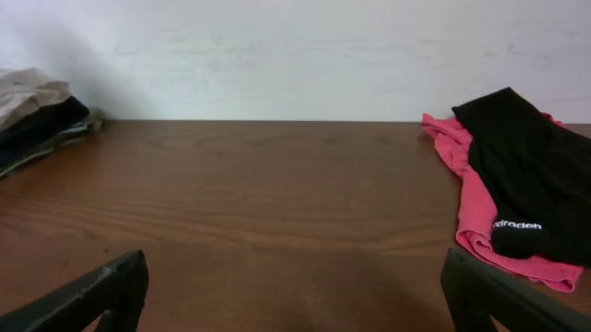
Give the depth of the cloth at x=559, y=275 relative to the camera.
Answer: Roughly 270 mm.
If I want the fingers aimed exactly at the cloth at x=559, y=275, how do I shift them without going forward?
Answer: Shift it 241 mm to the right and 133 mm down.
